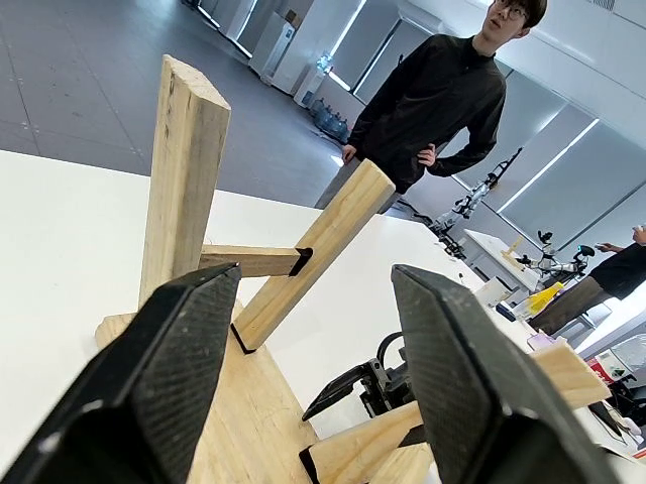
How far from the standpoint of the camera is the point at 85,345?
0.25 metres

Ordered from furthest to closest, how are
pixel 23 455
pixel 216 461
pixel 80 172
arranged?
pixel 80 172
pixel 216 461
pixel 23 455

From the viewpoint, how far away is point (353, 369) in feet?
1.02

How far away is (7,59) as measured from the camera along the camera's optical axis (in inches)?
63.44

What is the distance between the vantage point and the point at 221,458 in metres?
0.23

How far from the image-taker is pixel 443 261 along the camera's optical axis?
116.6 cm

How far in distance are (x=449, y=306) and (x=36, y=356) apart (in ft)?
0.96

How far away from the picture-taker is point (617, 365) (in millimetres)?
907

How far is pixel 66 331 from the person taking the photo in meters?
0.25

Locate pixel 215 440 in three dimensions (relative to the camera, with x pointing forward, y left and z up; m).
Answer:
(0.239, 0.083, -0.142)

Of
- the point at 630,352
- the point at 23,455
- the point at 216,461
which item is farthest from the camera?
the point at 630,352

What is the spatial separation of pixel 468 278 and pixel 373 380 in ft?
3.38

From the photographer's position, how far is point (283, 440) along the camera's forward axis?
0.27m

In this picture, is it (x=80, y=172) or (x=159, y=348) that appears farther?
(x=80, y=172)

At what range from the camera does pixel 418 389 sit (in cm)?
7.7

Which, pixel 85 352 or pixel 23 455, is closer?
pixel 23 455

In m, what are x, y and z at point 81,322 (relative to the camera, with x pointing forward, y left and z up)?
(0.266, 0.209, -0.056)

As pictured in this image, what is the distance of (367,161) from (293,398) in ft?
0.78

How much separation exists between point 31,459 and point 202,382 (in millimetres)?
31

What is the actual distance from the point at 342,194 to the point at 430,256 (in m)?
0.93

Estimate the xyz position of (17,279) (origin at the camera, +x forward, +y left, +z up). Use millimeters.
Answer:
(258, 260, -19)

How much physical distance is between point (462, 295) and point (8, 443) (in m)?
0.27

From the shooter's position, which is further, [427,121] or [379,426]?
[427,121]
